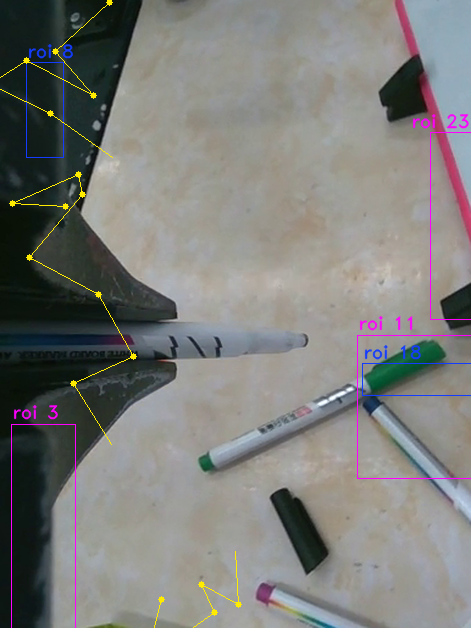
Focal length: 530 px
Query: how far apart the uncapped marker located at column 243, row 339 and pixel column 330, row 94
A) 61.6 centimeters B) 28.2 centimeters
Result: B
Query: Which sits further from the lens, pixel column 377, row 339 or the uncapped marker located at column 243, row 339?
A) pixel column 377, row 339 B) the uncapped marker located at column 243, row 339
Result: A
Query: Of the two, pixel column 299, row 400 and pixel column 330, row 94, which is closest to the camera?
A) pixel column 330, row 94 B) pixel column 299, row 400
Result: B
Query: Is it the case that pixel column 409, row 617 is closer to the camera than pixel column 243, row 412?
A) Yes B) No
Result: A
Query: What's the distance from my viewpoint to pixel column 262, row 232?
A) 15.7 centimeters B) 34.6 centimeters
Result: B
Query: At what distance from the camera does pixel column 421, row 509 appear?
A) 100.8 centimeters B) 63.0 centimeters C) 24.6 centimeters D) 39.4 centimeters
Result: C
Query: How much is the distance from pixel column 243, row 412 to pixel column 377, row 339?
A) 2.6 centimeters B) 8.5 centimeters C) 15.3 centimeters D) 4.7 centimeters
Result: B
